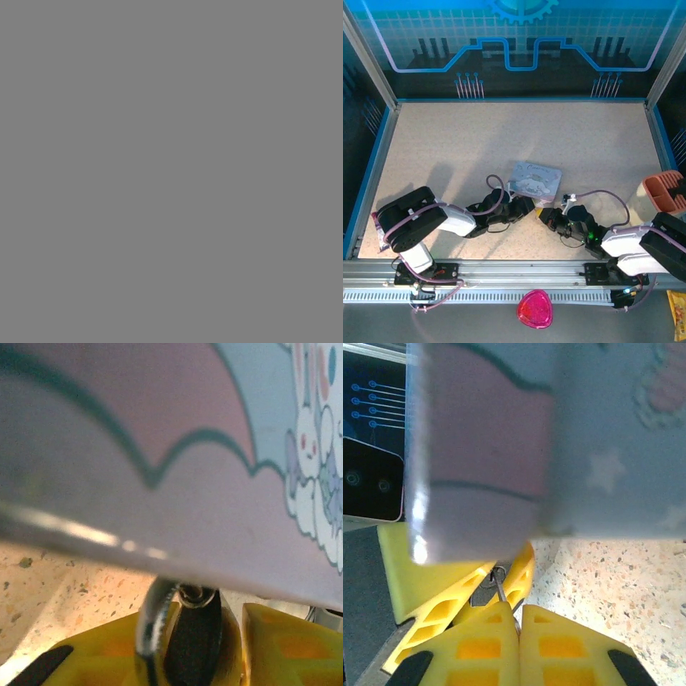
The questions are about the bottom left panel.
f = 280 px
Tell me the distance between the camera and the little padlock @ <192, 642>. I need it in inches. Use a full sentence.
The camera is separated from the little padlock @ <192, 642> by 2.9 in.
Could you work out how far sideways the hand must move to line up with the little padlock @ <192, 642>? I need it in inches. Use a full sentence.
Compared with the fingertips, the little padlock @ <192, 642> sits off to the side by 0.2 in left.
